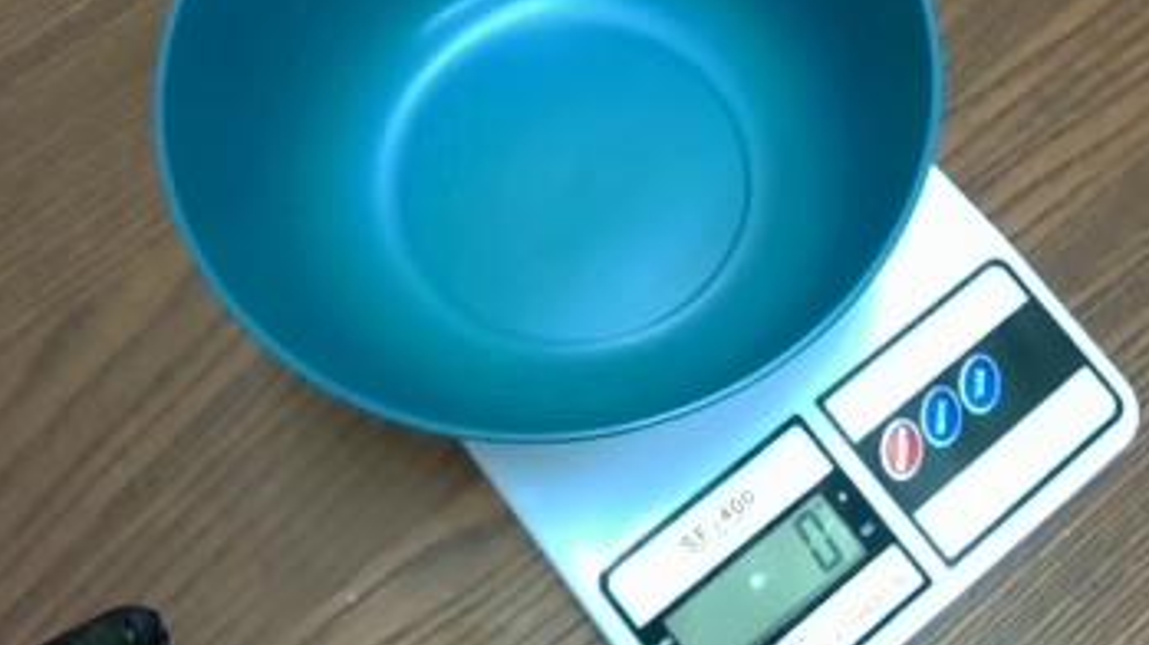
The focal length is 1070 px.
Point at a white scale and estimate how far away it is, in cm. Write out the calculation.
Location: (762, 534)
Opposite edges: (596, 620), (1041, 287)
Apparent size = √((1041 - 596)² + (620 - 287)²) = 556 px
True size ≈ 15.0 cm
Depth = focal length × true size / apparent size = 1070 × 15.0 / 556 = 28.9 cm
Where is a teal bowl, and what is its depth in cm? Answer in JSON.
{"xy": [551, 97], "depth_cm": 29.8}
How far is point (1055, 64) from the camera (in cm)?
34.5
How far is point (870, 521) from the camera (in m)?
0.278
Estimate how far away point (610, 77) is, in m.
0.300
